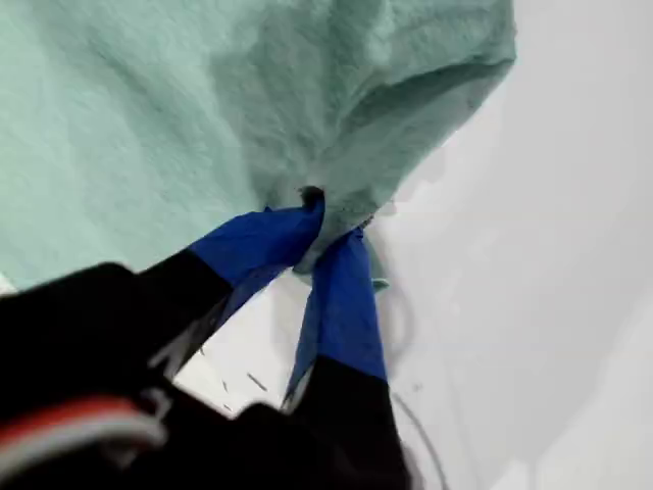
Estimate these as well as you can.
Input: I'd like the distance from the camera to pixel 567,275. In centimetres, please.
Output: 24.1 centimetres
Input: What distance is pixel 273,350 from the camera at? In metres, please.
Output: 0.310 metres
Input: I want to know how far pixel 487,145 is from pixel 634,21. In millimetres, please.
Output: 67 millimetres
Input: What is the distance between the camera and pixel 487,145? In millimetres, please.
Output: 220 millimetres
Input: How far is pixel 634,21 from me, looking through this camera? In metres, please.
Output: 0.186 metres
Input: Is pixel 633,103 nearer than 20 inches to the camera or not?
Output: yep
